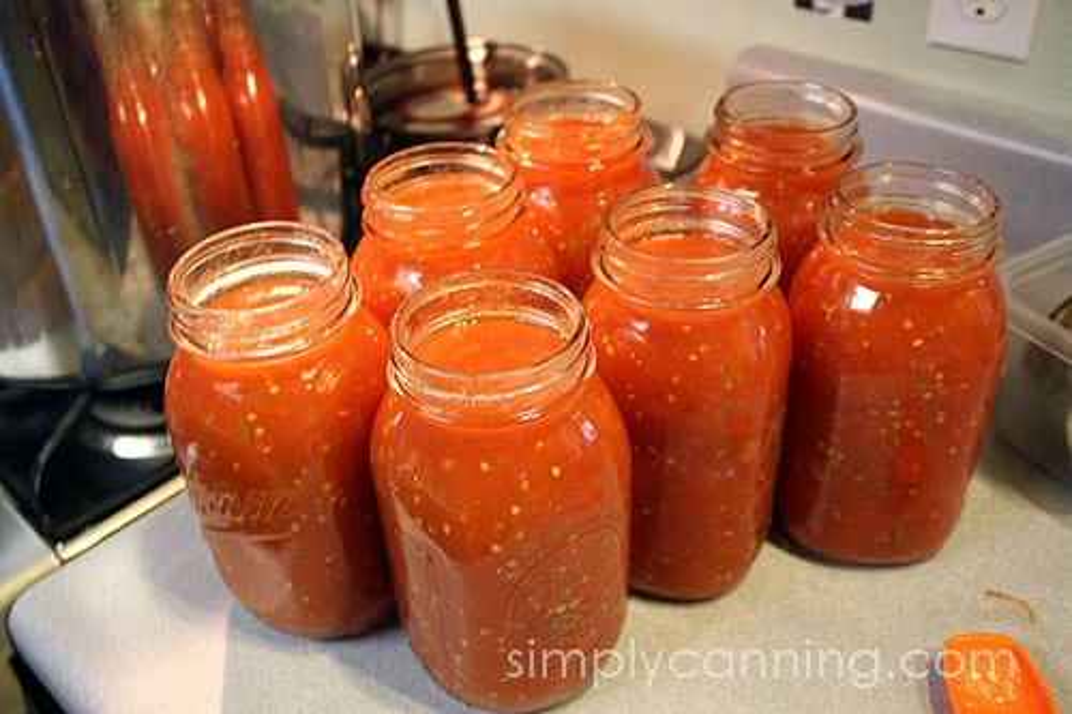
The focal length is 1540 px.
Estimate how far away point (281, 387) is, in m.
0.574
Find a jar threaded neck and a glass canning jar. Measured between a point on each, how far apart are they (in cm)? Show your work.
Jar threaded neck: pixel (483, 365), depth ≈ 56.3 cm
Glass canning jar: pixel (502, 489), depth ≈ 54.6 cm
Difference across the image ≈ 4.5 cm
Depth difference = 56.3 - 54.6 = 1.7 cm
Distance = sqrt(difference across the image^2 + depth difference^2) = sqrt(4.5^2 + 1.7^2) = 4.8 cm
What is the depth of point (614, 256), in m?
0.590
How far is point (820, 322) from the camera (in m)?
0.618
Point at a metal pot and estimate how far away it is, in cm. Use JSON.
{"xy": [442, 97], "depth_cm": 93.3}
